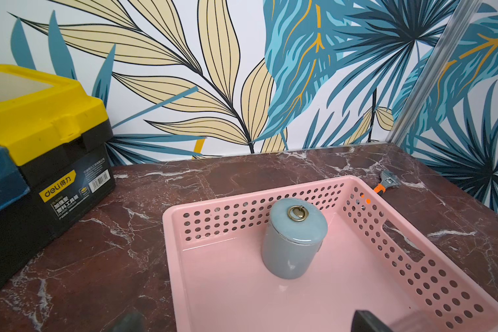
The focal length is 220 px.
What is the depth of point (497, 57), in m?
0.537
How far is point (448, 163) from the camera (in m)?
0.655
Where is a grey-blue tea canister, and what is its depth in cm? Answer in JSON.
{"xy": [296, 232], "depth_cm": 27.7}
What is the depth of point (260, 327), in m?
0.276
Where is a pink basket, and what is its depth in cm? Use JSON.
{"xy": [263, 329], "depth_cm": 27.5}
